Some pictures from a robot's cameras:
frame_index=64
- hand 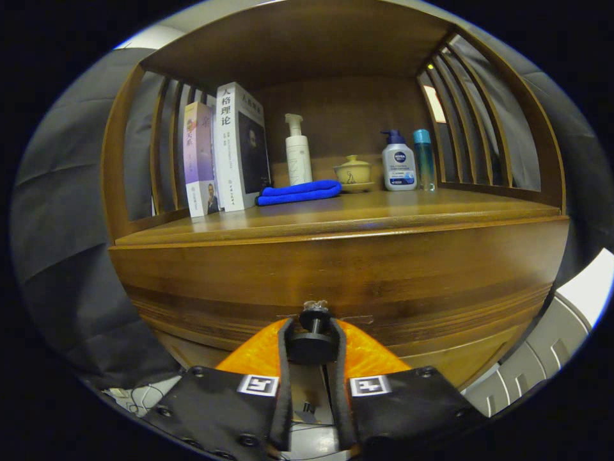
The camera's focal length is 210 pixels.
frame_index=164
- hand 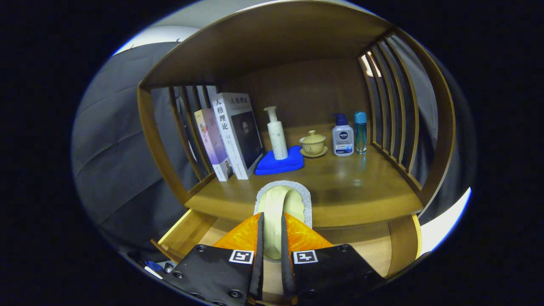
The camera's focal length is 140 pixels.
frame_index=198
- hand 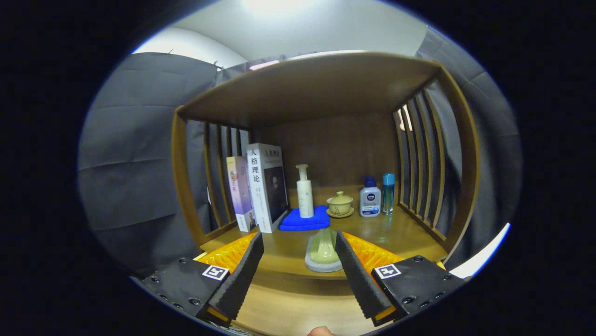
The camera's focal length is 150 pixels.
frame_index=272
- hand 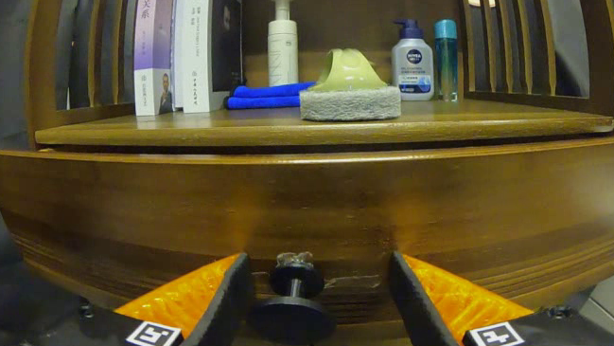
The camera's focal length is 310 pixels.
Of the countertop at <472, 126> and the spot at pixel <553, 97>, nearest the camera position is the countertop at <472, 126>.
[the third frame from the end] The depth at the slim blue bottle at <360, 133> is 34 cm.
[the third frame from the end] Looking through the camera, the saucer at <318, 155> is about 40 cm away.
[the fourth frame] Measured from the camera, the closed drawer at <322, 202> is 15 cm away.
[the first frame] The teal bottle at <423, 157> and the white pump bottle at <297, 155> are 25 cm apart.
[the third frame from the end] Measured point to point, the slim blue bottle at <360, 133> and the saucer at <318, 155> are 15 cm apart.
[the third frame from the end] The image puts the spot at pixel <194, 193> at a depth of 34 cm.
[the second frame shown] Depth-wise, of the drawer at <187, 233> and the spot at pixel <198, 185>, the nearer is the drawer at <187, 233>.
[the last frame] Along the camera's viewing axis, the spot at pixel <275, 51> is 41 cm out.
